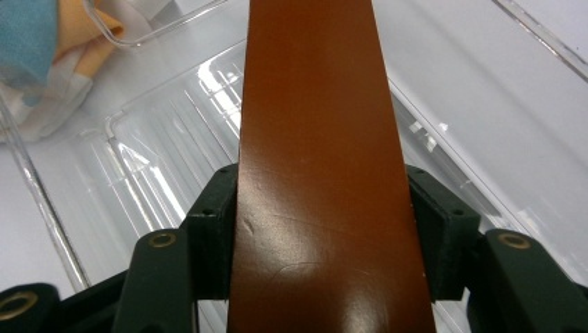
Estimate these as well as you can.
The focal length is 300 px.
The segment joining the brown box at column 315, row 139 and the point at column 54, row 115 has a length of 14.8 centimetres.
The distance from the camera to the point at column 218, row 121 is 16.9 centimetres.
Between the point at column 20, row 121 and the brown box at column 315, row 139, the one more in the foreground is the brown box at column 315, row 139.
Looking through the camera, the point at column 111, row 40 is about 16.9 centimetres away.
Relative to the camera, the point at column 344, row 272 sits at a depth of 7.2 centimetres.
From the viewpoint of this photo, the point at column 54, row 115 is 15.6 centimetres away.
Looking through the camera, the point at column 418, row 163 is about 16.1 centimetres away.
